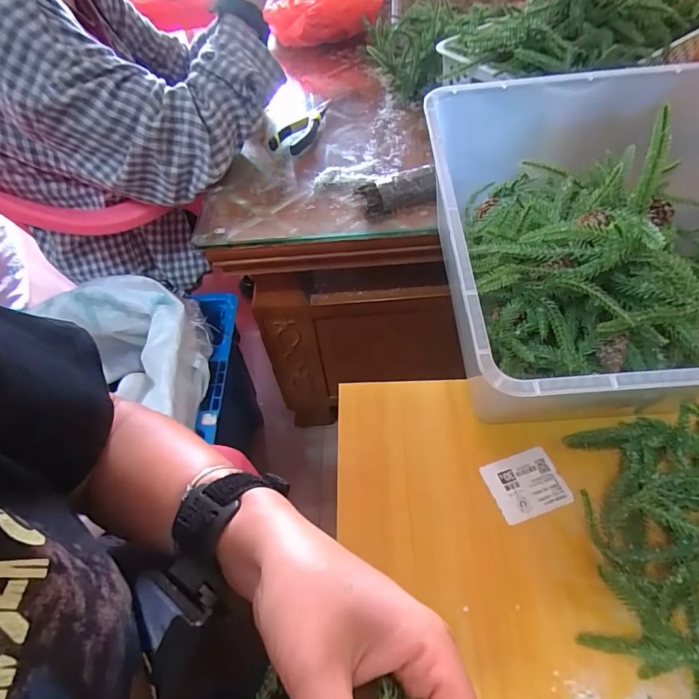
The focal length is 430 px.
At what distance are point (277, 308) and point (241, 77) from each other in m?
0.30

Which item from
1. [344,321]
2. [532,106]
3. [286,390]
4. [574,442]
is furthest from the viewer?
[286,390]

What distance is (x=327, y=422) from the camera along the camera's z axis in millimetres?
937

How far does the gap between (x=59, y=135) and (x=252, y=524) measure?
0.58 meters

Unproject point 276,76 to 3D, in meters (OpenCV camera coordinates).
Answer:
(-0.099, -0.370, 0.577)

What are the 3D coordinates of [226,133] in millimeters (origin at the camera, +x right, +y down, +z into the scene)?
(-165, -289, 571)

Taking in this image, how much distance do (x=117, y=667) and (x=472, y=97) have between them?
1.539 ft

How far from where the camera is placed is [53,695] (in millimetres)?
162

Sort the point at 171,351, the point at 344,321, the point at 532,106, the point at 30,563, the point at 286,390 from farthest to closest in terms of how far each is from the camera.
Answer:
the point at 286,390
the point at 344,321
the point at 171,351
the point at 532,106
the point at 30,563

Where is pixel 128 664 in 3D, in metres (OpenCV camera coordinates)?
(-0.103, 0.146, 0.200)

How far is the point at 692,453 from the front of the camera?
323 mm

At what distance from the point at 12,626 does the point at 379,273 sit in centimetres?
55.5

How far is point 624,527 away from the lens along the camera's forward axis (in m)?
0.32

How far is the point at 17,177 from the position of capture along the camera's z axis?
0.63 metres

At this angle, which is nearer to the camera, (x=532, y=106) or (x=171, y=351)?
(x=532, y=106)

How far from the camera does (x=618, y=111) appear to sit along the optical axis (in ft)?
1.34

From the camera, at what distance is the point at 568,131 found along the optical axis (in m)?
0.42

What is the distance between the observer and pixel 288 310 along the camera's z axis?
0.64 metres

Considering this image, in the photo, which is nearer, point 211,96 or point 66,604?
point 66,604

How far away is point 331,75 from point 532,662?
88.7 cm

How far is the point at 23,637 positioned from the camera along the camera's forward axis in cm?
16.2

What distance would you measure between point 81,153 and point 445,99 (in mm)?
477

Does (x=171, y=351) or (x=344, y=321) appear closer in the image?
(x=171, y=351)
